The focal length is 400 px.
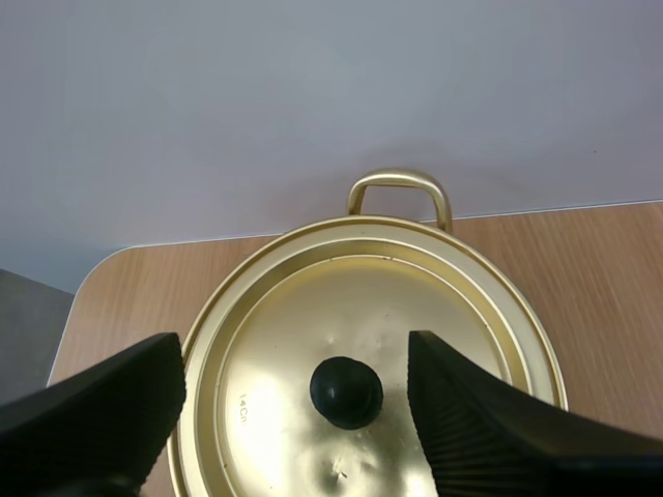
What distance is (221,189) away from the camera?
0.25 metres

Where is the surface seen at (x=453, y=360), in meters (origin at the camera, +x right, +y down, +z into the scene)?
(0.025, 0.025, 0.088)

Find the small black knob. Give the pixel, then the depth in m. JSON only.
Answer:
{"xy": [347, 391], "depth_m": 0.148}

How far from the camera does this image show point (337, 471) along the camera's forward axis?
0.16m

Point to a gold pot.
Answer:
(399, 186)

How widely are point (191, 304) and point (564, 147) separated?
0.861 feet

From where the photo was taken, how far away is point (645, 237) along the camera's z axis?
0.804 ft

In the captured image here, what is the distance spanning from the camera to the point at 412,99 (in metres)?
0.18

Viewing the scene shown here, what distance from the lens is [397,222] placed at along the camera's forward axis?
197 millimetres

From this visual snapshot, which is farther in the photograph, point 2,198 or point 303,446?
point 2,198

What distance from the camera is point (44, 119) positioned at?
0.19 metres

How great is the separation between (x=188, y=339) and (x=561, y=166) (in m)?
0.22

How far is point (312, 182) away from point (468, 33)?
122 millimetres

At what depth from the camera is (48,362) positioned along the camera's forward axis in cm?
123.6

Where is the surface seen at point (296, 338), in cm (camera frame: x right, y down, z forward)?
(-2.0, 4.2, 18.9)

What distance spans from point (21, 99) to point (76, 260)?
8.44 inches

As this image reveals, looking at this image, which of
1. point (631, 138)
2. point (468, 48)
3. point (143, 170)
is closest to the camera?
point (468, 48)

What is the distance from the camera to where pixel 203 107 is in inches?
7.38

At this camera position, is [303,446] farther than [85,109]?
No
